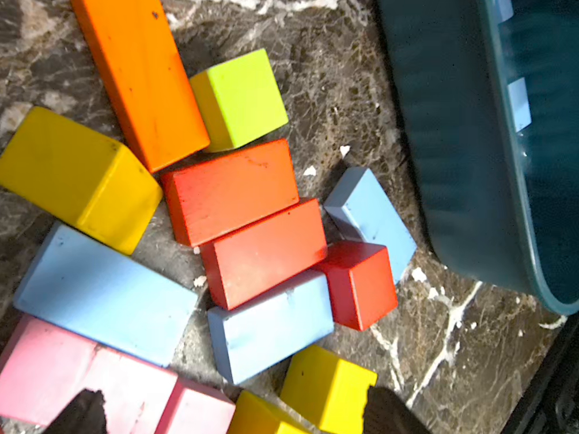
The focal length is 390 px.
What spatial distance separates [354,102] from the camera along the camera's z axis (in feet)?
0.745

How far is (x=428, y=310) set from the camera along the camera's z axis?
282 millimetres

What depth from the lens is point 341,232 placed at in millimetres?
222

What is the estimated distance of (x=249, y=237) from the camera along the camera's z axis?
0.553 ft

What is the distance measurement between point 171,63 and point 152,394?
11.8 cm

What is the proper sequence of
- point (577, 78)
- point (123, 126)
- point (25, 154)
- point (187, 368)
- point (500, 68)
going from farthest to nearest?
point (577, 78), point (500, 68), point (187, 368), point (123, 126), point (25, 154)

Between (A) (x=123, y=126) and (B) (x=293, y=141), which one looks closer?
(A) (x=123, y=126)

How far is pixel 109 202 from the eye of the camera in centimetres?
12.0

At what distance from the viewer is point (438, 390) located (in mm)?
291

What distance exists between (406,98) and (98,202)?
0.186 m

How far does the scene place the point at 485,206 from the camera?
0.734ft

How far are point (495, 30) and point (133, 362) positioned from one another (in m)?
0.201

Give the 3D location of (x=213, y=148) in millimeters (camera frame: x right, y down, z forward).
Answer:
(-32, -27, 156)

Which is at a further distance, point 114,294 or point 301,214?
point 301,214

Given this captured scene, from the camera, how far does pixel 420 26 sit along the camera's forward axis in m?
0.211

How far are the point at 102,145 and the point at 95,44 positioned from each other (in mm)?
39

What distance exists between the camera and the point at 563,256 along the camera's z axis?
0.293 meters

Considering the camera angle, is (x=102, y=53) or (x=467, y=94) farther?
(x=467, y=94)

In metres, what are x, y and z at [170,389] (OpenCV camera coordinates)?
(-0.046, 0.062, 0.148)

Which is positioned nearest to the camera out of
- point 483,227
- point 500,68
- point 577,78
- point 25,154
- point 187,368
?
point 25,154

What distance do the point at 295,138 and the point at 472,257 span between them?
126mm

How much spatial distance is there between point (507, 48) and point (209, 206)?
0.887ft

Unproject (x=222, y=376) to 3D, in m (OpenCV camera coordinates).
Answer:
(-0.031, 0.065, 0.174)
